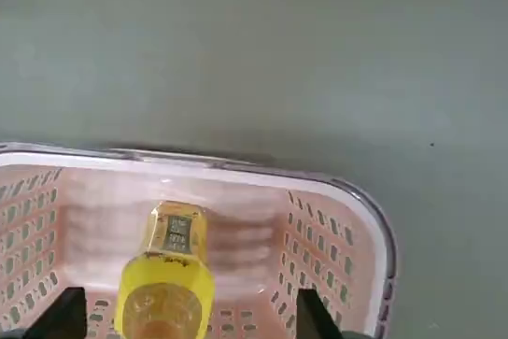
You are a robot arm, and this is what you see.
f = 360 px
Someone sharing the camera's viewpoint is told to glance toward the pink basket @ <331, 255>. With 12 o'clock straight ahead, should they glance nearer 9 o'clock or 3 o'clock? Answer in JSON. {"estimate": "3 o'clock"}
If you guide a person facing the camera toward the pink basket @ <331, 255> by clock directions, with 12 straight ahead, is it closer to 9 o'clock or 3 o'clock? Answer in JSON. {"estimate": "9 o'clock"}
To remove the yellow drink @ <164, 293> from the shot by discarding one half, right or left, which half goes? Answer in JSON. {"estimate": "left"}
